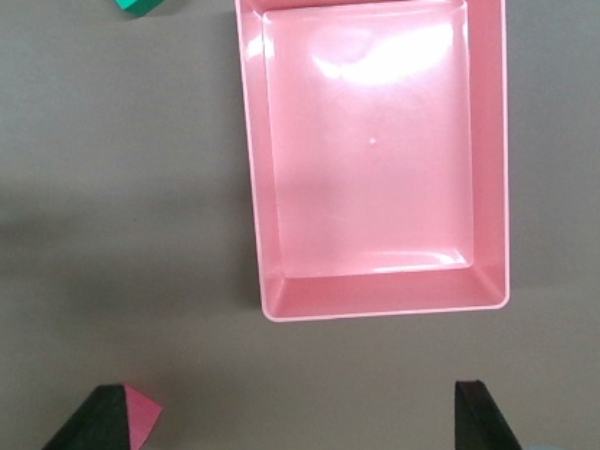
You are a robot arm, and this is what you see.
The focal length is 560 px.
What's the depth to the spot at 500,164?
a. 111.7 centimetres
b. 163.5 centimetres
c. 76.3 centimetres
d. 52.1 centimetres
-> d.
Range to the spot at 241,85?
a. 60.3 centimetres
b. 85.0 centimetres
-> a.
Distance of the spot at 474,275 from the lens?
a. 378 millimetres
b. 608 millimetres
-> b.
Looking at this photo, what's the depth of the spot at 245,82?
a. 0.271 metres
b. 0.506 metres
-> b.
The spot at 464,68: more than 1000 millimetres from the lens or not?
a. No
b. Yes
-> a.
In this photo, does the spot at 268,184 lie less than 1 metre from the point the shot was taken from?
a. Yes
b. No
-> a.
